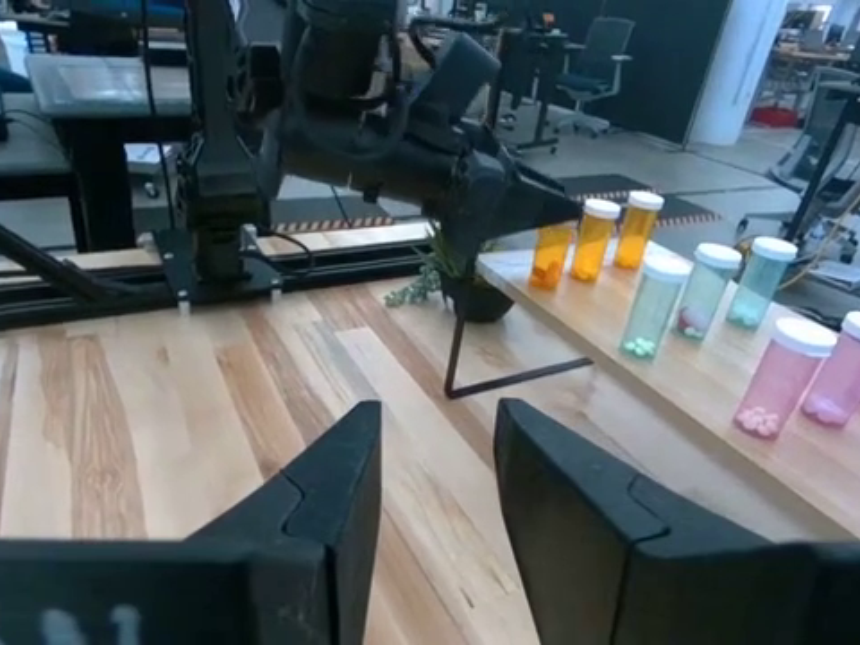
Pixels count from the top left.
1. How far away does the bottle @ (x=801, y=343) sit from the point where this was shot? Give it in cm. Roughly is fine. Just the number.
28
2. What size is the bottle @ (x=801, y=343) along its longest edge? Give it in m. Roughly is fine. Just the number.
0.06
